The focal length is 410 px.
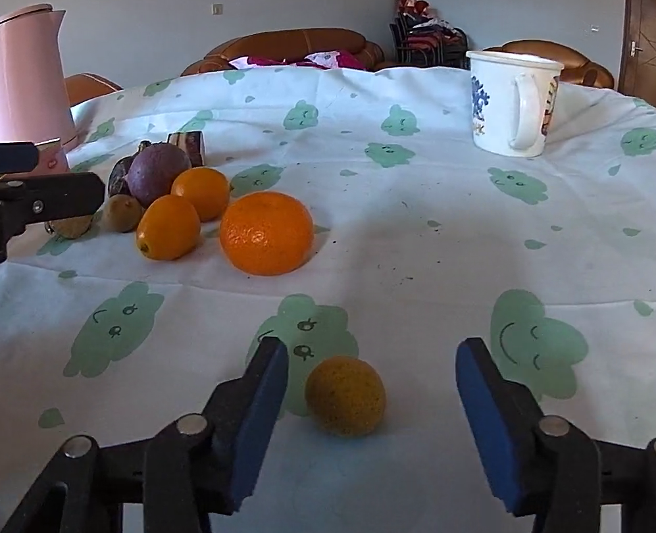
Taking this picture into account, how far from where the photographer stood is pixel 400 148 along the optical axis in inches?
14.12

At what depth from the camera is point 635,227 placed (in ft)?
0.697

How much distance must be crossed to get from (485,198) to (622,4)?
4243 millimetres

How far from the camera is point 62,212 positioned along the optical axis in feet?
0.454

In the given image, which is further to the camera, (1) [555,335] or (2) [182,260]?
(2) [182,260]

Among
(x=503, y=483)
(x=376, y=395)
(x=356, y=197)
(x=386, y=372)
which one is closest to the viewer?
(x=503, y=483)

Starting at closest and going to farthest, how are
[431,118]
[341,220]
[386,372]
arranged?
1. [386,372]
2. [341,220]
3. [431,118]

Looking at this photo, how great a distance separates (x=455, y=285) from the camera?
18.8cm

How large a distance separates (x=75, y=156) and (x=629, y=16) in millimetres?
4429

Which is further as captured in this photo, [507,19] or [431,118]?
[507,19]

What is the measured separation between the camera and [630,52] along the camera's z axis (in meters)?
2.695

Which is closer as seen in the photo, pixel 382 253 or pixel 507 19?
pixel 382 253

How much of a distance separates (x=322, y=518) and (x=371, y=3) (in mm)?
4585

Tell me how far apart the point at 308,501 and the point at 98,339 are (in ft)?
0.405

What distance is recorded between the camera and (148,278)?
0.207m

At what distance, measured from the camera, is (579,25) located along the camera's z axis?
287.0 cm

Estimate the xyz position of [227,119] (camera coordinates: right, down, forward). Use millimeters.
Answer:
(-132, -185, 481)

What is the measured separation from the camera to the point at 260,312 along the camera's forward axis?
180 mm

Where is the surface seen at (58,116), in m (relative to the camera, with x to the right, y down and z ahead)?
(-0.396, -0.206, 0.460)

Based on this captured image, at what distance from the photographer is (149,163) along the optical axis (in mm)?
253

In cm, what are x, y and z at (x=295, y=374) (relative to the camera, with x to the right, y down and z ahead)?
(-1.3, 4.1, 15.0)

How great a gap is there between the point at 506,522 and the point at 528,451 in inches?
1.89

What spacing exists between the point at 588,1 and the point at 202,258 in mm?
4380
